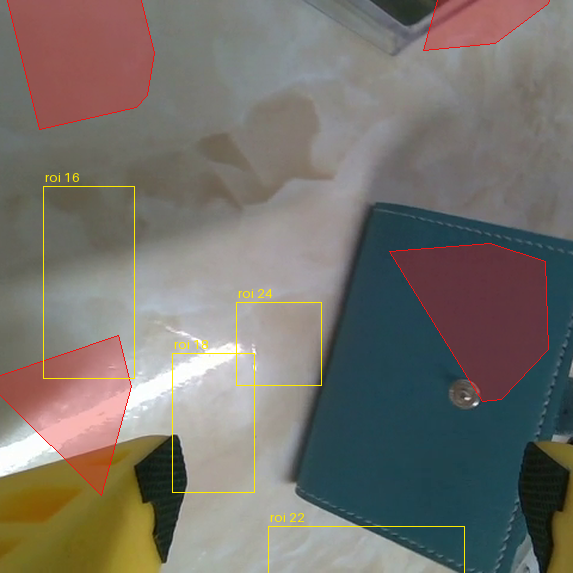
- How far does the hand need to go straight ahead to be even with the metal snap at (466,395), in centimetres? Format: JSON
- {"result_cm": 4.7}
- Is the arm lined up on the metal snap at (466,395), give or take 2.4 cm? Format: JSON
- {"result": false}
